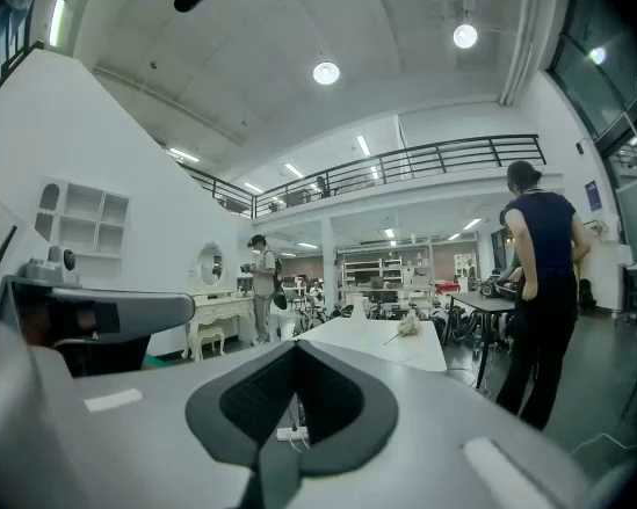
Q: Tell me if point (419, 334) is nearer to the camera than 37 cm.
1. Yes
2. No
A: 2.
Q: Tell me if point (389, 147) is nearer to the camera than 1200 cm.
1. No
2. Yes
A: 2.
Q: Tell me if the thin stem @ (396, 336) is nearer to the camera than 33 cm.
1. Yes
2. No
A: 2.
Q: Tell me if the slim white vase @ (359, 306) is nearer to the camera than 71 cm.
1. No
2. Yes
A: 1.
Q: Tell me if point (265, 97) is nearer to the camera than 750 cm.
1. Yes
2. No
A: 1.
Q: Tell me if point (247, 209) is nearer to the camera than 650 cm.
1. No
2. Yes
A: 2.
